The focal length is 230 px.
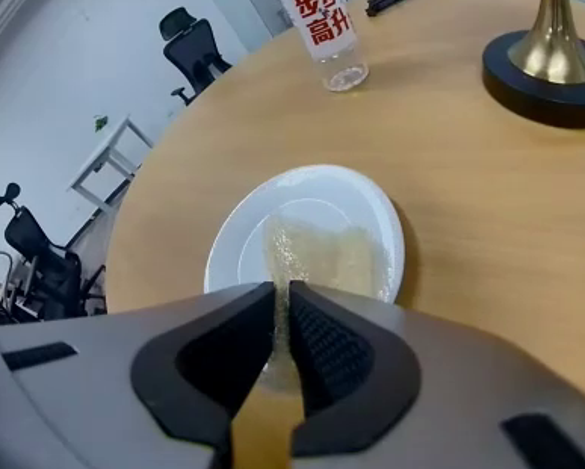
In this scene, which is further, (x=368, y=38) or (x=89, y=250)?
(x=89, y=250)

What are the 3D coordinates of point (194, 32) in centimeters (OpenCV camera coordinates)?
(-80.7, -156.7, 126.4)

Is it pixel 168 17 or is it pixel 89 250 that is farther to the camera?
pixel 89 250

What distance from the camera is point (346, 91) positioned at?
23.7 cm

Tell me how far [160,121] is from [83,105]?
1.045 meters

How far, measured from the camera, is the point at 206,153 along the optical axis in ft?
1.119

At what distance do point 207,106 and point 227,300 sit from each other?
565mm

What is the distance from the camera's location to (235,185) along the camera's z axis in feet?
0.838

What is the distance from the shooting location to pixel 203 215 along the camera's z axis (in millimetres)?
257

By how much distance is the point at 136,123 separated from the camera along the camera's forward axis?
7.589 ft

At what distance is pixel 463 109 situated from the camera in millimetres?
148

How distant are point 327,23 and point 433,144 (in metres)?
0.162

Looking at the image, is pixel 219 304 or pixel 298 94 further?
pixel 298 94

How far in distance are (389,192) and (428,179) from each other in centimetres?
2.9

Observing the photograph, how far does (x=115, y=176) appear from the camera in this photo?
2.550m

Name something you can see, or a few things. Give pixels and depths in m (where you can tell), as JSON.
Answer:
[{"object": "plate", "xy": [242, 242], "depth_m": 0.195}, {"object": "thin yellow cloth", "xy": [322, 256]}]

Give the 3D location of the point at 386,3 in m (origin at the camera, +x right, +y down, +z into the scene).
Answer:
(0.212, -0.471, 0.306)

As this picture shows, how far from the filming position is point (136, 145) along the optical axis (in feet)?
7.894
